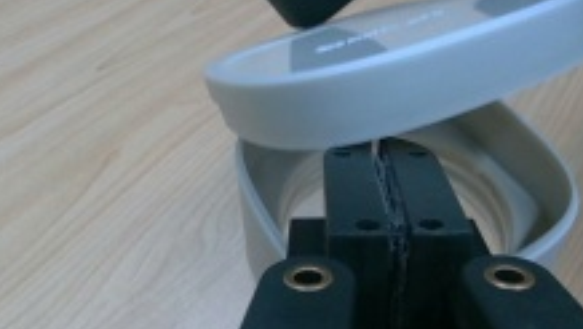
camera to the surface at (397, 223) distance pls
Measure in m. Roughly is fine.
~0.09 meters.
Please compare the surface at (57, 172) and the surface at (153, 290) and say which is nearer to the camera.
The surface at (153, 290).
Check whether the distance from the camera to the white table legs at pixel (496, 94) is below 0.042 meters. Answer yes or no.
I can't find the white table legs in this picture.
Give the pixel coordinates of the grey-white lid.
(397, 62)
